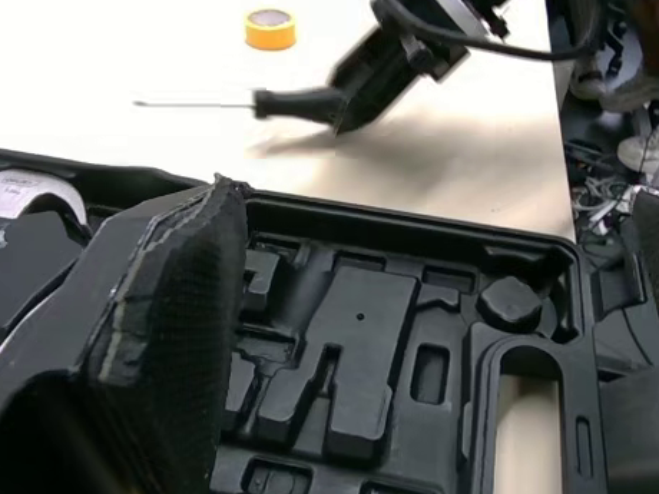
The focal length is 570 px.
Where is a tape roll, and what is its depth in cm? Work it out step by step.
Location: (268, 29)
Endpoints: (247, 29), (295, 29)
Apparent span = 295 - 247 = 48 px
True span ~ 4.0 cm
Depth = focal length * true span / apparent span = 570 * 4.0 / 48 = 47.5 cm
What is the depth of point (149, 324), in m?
0.060
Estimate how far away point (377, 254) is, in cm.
28.3
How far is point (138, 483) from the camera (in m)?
0.064
